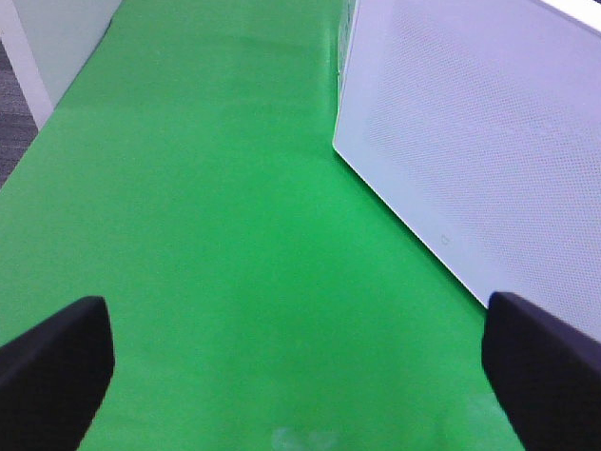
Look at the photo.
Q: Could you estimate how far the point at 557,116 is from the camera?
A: 11.8 in
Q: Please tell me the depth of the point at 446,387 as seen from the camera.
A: 15.2 in
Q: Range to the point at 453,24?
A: 13.3 in
